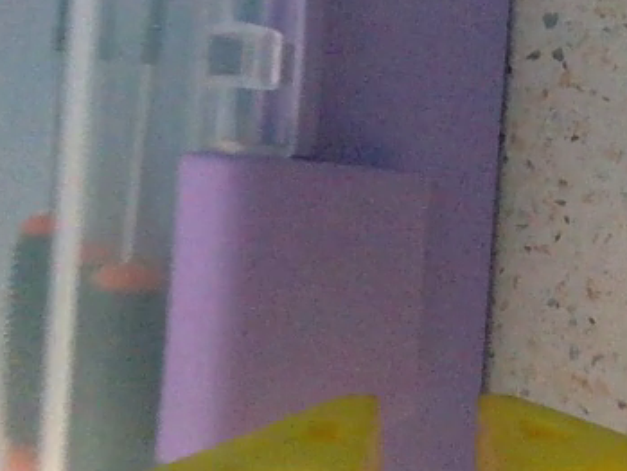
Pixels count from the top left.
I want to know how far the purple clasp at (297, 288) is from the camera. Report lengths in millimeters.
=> around 114 mm
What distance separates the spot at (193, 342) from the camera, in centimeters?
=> around 10.9 cm
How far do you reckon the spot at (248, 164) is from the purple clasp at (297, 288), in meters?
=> around 0.022 m
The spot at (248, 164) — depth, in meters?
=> around 0.106 m
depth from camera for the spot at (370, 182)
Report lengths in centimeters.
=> around 12.2 cm
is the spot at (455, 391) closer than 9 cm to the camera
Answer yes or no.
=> no
